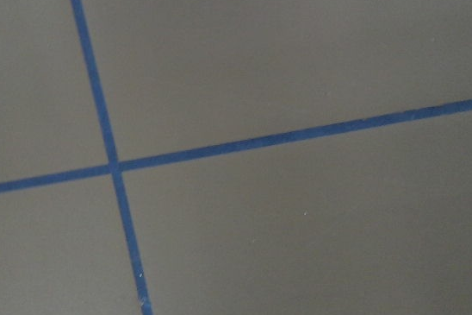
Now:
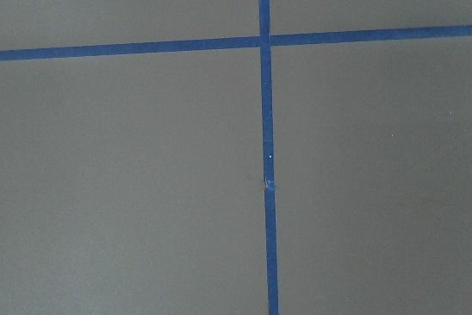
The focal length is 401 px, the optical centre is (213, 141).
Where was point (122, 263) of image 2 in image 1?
out of view
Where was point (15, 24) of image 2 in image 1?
out of view
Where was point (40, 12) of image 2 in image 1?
out of view
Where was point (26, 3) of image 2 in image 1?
out of view
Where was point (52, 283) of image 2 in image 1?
out of view
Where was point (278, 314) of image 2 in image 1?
out of view
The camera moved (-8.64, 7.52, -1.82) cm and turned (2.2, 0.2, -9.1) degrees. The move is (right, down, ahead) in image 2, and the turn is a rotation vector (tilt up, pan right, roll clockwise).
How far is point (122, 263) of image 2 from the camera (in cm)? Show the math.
In image 1: out of view, so can't triangulate
Estimated depth ~ 39.5 cm
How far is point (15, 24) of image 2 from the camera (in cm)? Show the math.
In image 1: out of view, so can't triangulate
Estimated depth ~ 38.8 cm
